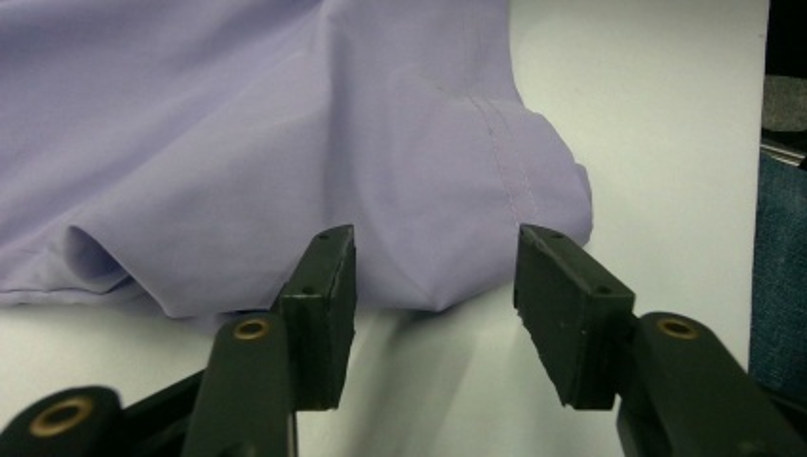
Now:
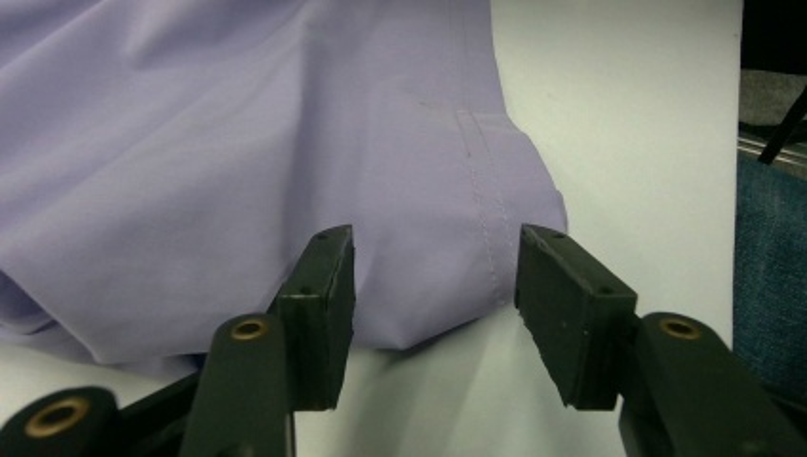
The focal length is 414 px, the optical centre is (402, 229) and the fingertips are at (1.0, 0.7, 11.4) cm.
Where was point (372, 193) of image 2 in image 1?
[403, 173]
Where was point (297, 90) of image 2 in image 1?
[327, 76]
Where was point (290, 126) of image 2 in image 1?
[323, 109]
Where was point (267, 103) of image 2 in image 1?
[303, 87]
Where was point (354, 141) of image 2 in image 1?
[384, 125]
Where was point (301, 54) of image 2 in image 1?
[328, 43]
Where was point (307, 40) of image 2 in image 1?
[331, 32]
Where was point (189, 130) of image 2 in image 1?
[235, 110]
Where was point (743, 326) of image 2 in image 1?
[761, 317]
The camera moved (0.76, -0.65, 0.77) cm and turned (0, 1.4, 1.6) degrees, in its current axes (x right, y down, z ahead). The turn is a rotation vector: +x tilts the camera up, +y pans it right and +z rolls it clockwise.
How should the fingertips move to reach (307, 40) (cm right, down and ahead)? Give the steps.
Match in image 1: (331, 32)
Lens distortion: small
Without the rotation = (331, 32) rotated by (0, -1.4, -1.6) degrees = (315, 33)
Parallax in x = 315 - 307 = 8 px, too small to triangulate
Depth by eye ≈ 16.6 cm
Right of the camera = (x - centre x) * depth / focal length = (307 - 402) * 16.6 / 414 = -3.8 cm
Down from the camera = (y - centre y) * depth / focal length = (40 - 229) * 16.6 / 414 = -7.6 cm
From the fingertips = (right, down, depth) - fingertips = (-3.8, -7.6, 16.6) - (1.0, 0.7, 11.4) = (-4.8, -8.3, 5.2) cm
Between the fingers? no
